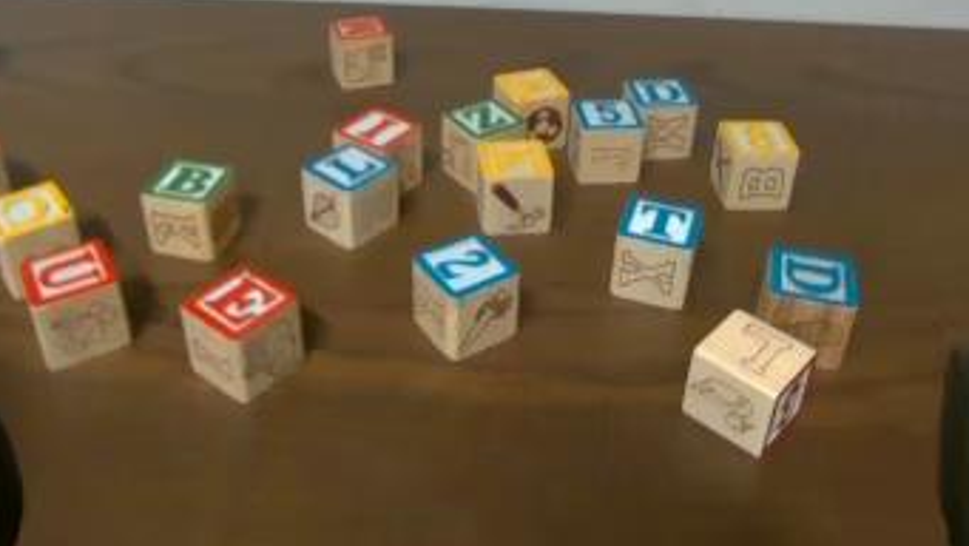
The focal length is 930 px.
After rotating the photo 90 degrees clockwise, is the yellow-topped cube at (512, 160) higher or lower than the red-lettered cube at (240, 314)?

lower

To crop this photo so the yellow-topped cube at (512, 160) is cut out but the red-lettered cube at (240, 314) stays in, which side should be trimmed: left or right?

right

